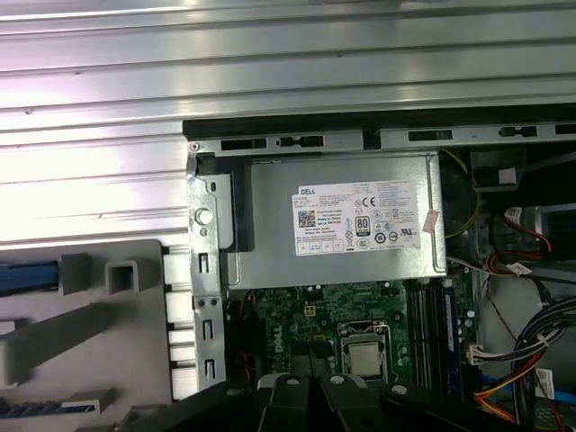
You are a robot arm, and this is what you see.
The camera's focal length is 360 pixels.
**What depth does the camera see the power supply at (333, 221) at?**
That's 220 millimetres.

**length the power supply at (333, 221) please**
Roughly 129 millimetres at its longest.

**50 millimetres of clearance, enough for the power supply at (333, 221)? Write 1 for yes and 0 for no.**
0

